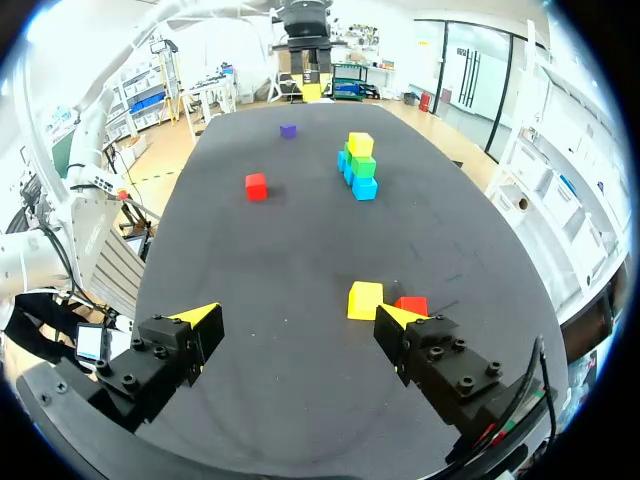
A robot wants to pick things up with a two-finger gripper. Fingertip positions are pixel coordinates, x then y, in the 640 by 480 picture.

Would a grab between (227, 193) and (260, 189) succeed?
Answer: No

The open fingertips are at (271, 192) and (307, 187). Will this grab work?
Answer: No

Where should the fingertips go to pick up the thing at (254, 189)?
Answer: [[242, 193], [271, 188]]

